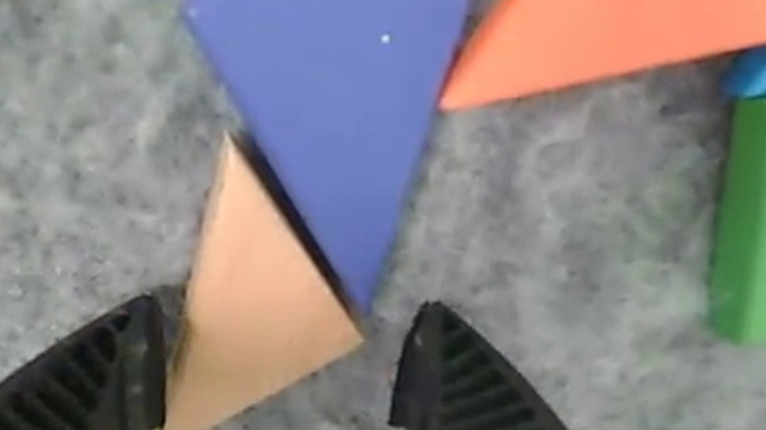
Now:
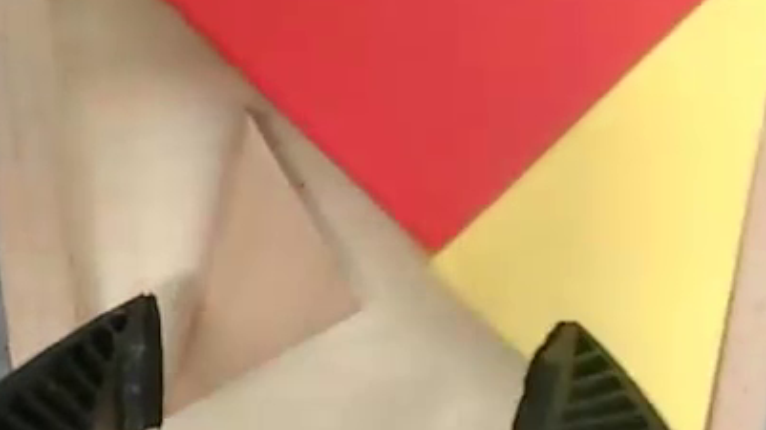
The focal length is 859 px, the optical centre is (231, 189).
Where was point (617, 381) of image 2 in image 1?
on the gripper
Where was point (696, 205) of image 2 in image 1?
out of view
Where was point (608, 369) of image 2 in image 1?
on the gripper
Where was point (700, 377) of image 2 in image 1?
out of view
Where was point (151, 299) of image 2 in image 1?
on the gripper
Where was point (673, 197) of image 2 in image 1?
out of view
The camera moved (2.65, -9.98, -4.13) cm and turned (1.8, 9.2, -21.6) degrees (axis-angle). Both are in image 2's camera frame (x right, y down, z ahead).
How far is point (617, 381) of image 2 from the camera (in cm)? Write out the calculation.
Same point in image 1: it moves with the camera, so can't triangulate
Estimated depth ≈ 10.5 cm
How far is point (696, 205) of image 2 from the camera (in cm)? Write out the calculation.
Same point in image 1: out of view, so can't triangulate
Estimated depth ≈ 13.0 cm
